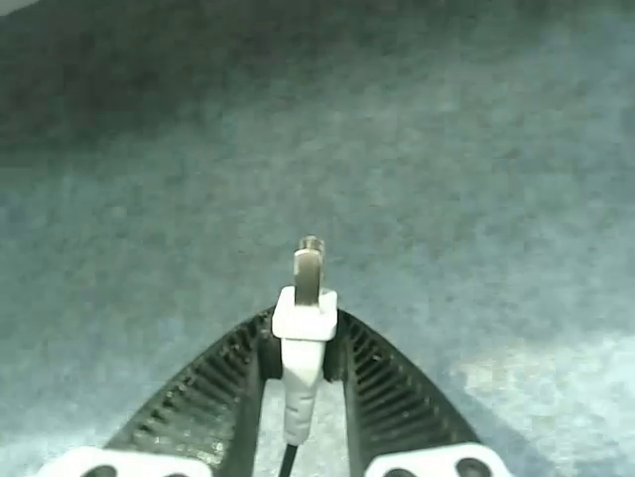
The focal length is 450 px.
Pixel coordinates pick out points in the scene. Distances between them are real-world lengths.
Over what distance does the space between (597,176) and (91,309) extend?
0.26 metres

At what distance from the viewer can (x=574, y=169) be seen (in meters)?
0.20

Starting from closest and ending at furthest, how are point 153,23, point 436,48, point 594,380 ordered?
point 594,380 < point 436,48 < point 153,23

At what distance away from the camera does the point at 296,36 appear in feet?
0.76

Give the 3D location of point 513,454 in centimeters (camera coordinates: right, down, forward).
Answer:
(8.1, 9.4, 19.7)

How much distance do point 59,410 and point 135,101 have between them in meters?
0.17

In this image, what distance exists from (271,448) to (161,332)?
0.08 m

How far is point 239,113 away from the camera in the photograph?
233 mm

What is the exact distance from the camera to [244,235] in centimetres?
22.7

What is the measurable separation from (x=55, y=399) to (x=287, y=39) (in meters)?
0.22

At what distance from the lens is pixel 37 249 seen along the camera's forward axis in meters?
0.25

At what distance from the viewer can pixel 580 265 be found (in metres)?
0.20

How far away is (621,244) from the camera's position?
0.644ft

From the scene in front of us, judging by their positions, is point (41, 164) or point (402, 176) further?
point (41, 164)

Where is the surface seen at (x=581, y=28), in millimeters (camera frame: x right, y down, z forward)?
(117, -98, 208)

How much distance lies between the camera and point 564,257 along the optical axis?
0.20 meters

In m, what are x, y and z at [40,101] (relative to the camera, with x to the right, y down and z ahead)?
(-0.164, -0.078, 0.254)

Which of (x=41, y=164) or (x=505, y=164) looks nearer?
(x=505, y=164)

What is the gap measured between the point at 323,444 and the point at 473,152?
15.4 cm

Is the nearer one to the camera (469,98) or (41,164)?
(469,98)

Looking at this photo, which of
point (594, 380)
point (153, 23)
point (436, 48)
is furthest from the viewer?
point (153, 23)

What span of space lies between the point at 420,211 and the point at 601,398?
11.2 centimetres

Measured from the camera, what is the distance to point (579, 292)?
197 millimetres
